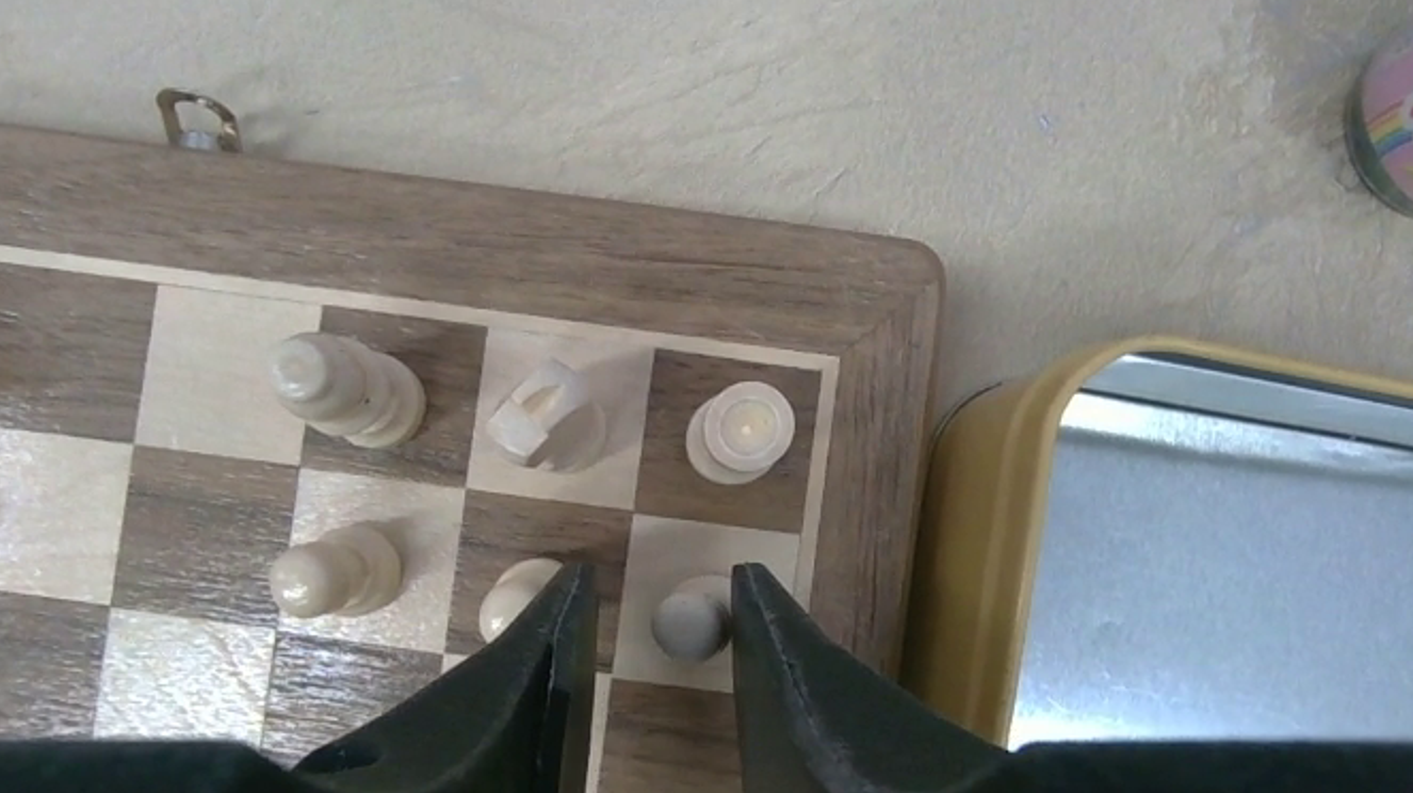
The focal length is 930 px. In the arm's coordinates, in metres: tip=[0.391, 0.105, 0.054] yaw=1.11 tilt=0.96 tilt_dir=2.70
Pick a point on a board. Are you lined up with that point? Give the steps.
Board: pixel (395, 227)
Spot straight below the gripper: (666, 578)
Error right in the image ~ -0.049 m
Error up in the image ~ 0.064 m
Image right, in the arm's axes = (cos(yaw), sin(yaw)) = (cos(1.11), sin(1.11)) = (0.445, 0.896)
Image up, in the arm's axes = (-sin(yaw), cos(yaw)) = (-0.896, 0.445)
Move = error right * image right + error up * image up = -0.049 * (0.445, 0.896) + 0.064 * (-0.896, 0.445) = (-0.079, -0.015) m
Target = tip + move = (0.391, 0.105) + (-0.079, -0.015) = (0.312, 0.090) m
Length of the move = sqrt((-0.079)**2 + (-0.015)**2) = 0.080 m
Lined up (within 0.02 m)? 0.080 >= 0.02, so no
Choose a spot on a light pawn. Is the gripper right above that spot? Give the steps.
Light pawn: pixel (693, 617)
Spot straight below the gripper: (666, 578)
Error right in the image ~ 0.005 m
Error up in the image ~ -0.006 m
Image right, in the arm's axes = (cos(yaw), sin(yaw)) = (cos(1.11), sin(1.11)) = (0.445, 0.896)
Image up, in the arm's axes = (-sin(yaw), cos(yaw)) = (-0.896, 0.445)
Move = error right * image right + error up * image up = 0.005 * (0.445, 0.896) + (-0.006) * (-0.896, 0.445) = (0.008, 0.002) m
Target = tip + move = (0.391, 0.105) + (0.008, 0.002) = (0.399, 0.107) m
Length of the move = sqrt(0.008**2 + 0.002**2) = 0.008 m
Lined up (within 0.02 m)? 0.008 < 0.02, so yes
